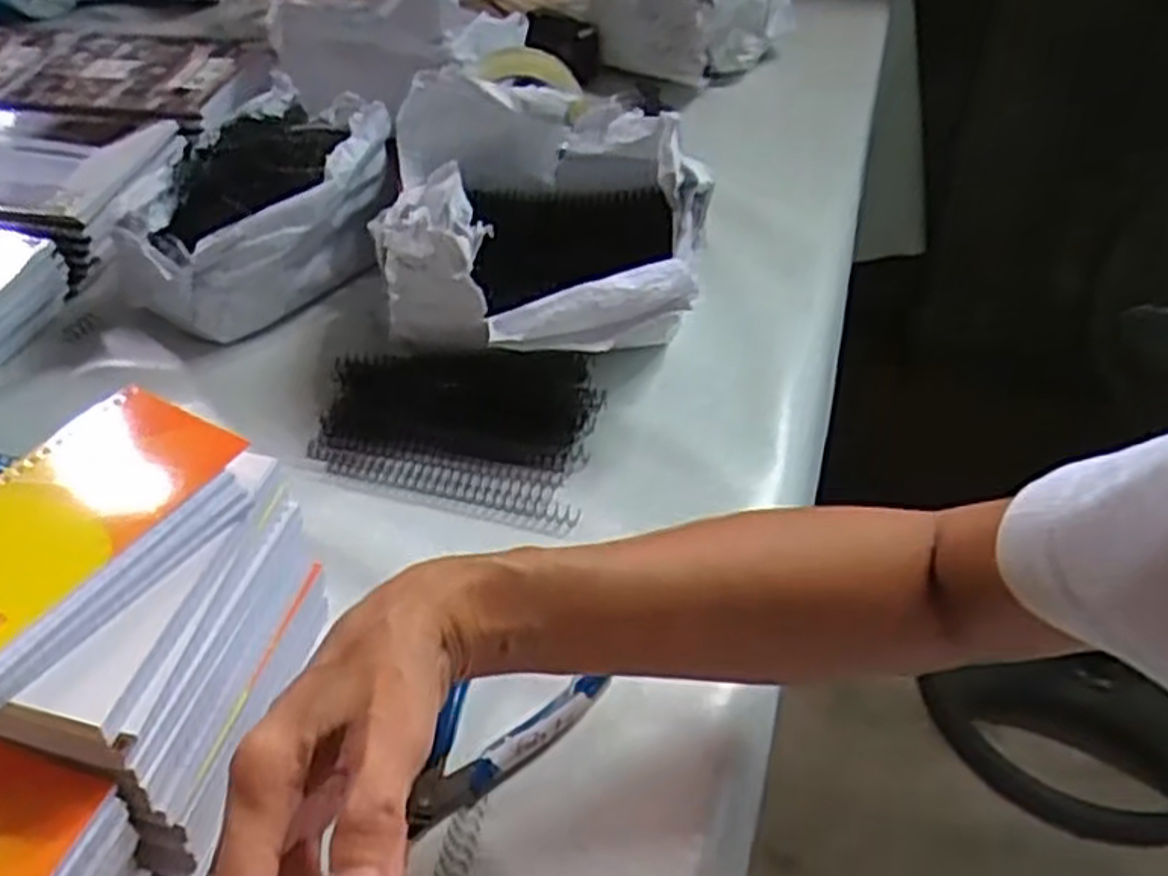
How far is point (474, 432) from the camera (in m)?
0.568
